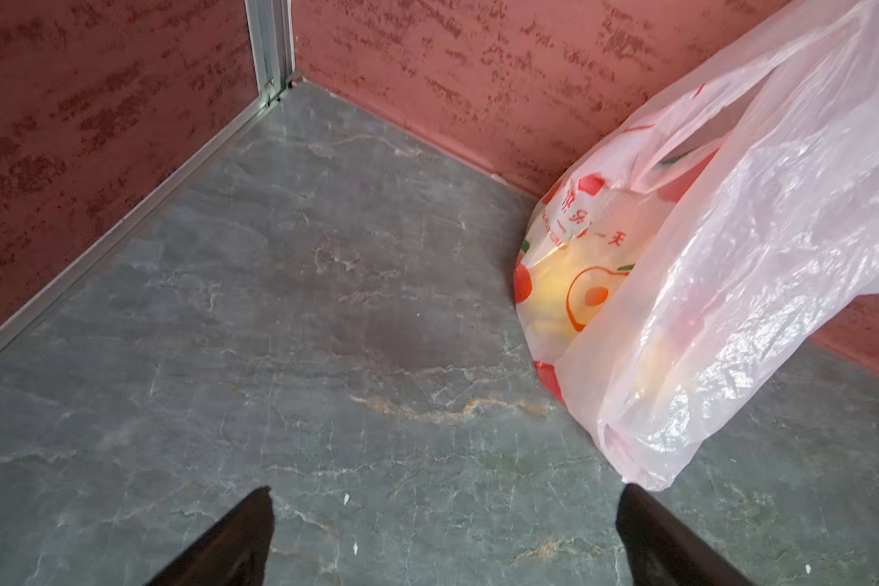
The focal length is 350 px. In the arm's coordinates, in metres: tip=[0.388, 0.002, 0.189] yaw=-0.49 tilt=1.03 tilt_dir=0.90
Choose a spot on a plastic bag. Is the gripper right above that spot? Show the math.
Plastic bag: at (747, 257)
Going straight down, the gripper lands at: (368, 524)
Gap right in the picture ≈ 0.212 m
Gap up in the picture ≈ 0.136 m
Picture right, in the arm's axes = (cos(yaw), sin(yaw)) = (cos(-0.49), sin(-0.49)) = (0.882, -0.471)
Picture up, in the arm's axes = (-sin(yaw), cos(yaw)) = (0.471, 0.882)
Move = gap right × picture right + gap up × picture up = 0.212 × (0.882, -0.471) + 0.136 × (0.471, 0.882) = (0.251, 0.020) m
Goal = tip + move = (0.388, 0.002) + (0.251, 0.020) = (0.639, 0.022) m
Distance to move = √(0.251² + 0.020²) = 0.252 m
Lined up (within 0.02 m)? 0.252 ≥ 0.02, so no
